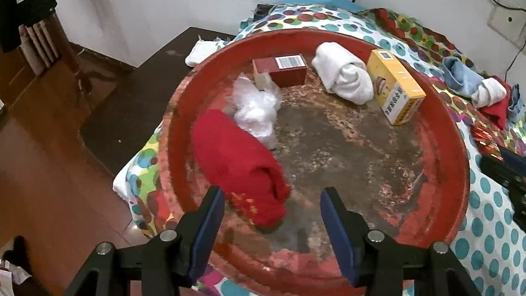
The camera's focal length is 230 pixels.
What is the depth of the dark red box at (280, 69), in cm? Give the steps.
Real span ~ 3.9 cm
Endpoints: (278, 56), (283, 87)
Span in pixels = sqrt((283 - 278)**2 + (87 - 56)**2) = 31 px
Depth = focal length * real span / span in pixels = 230 * 3.9 / 31 = 28.9 cm
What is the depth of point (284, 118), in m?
0.257
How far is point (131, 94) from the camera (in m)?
0.491
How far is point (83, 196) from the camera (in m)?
0.791
